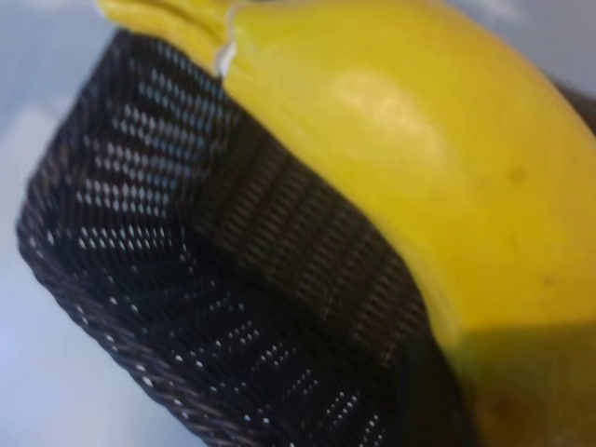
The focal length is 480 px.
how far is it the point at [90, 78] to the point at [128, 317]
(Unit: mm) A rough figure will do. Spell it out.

One hundred twenty-six millimetres.

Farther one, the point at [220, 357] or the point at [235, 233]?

The point at [235, 233].

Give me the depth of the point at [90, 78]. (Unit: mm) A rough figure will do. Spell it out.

Two hundred fifty-three millimetres.

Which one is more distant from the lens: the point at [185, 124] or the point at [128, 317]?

The point at [185, 124].

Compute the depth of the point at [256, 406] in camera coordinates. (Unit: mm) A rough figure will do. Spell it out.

Two hundred four millimetres.

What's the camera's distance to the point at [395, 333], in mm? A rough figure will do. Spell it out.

Two hundred forty-one millimetres.

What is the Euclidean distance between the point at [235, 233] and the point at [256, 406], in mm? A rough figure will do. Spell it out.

One hundred nine millimetres.

